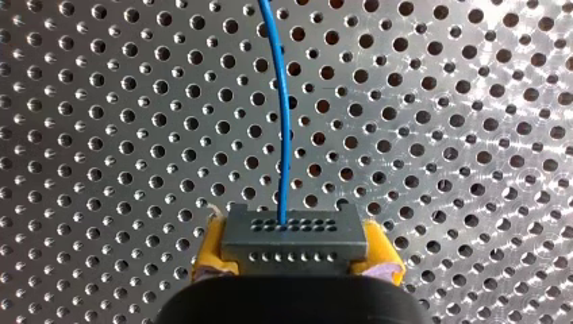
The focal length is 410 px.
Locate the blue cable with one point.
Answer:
[284,115]

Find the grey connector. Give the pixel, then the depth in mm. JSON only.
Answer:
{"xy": [293, 234], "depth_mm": 117}

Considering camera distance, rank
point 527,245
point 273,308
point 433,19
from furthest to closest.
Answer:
1. point 527,245
2. point 433,19
3. point 273,308

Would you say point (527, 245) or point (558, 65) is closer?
point (558, 65)

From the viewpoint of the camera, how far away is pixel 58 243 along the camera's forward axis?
0.900ft

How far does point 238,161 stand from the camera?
25.8cm

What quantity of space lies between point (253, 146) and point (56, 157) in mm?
128

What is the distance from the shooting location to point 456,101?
24.4cm

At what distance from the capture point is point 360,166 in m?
0.25

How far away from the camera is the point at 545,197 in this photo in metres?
0.25

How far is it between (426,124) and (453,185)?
0.04m

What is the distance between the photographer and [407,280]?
26.6 centimetres

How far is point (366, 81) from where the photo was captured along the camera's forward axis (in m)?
0.24

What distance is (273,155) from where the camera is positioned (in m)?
0.26

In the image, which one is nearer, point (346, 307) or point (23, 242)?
point (346, 307)

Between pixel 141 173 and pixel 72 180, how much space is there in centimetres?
4.6

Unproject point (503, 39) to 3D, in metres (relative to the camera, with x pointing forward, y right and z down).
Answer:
(0.236, 0.124, -0.077)

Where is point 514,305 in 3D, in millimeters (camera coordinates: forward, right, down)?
(265, 147, 86)

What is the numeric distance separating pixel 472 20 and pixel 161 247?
0.780 feet
